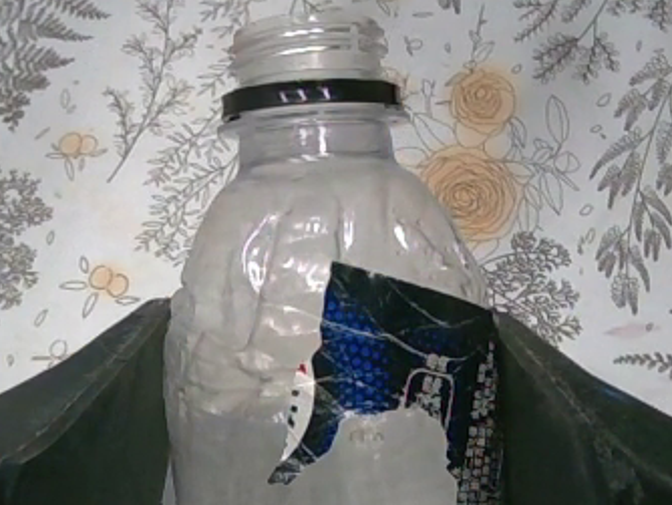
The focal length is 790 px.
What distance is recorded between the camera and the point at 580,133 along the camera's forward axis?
310 millimetres

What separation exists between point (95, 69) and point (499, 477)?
0.910 ft

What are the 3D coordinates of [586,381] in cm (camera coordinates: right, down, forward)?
(3.4, 1.7, 10.6)

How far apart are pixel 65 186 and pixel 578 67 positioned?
215mm

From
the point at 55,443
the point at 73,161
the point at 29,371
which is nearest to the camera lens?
the point at 55,443

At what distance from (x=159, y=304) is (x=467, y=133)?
19.7 centimetres

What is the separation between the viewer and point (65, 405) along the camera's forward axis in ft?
0.315

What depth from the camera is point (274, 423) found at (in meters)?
0.107

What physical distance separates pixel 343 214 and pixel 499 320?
41 millimetres

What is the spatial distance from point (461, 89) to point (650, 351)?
0.409ft

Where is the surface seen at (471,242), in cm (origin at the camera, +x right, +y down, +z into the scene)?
(5.2, -0.4, 30.2)

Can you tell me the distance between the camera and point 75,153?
32.8cm

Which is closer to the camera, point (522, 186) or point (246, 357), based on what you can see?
point (246, 357)

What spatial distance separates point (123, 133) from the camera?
1.078ft

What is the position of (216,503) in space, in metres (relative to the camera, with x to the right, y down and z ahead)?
(-0.017, 0.035, 0.112)

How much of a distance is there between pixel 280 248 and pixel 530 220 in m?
0.205

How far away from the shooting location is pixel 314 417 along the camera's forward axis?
10.6 centimetres

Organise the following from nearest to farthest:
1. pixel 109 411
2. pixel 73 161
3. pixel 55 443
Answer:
pixel 55 443
pixel 109 411
pixel 73 161

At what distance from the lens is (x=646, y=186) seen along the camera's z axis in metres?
0.301

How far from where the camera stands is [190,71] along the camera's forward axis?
13.15 inches

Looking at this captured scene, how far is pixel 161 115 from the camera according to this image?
0.330 metres

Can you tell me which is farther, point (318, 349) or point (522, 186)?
point (522, 186)
